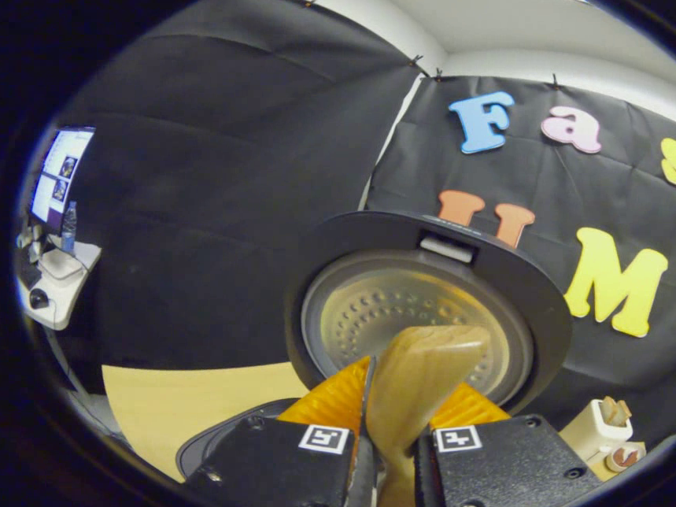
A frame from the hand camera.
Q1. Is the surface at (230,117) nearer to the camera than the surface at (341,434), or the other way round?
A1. surface at (341,434)

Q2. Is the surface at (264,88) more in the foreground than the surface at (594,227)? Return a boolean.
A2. False

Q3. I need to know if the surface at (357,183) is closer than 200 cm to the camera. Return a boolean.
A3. True

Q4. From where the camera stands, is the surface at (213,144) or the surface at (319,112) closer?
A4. surface at (213,144)

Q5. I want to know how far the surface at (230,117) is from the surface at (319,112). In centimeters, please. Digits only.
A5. 35.8

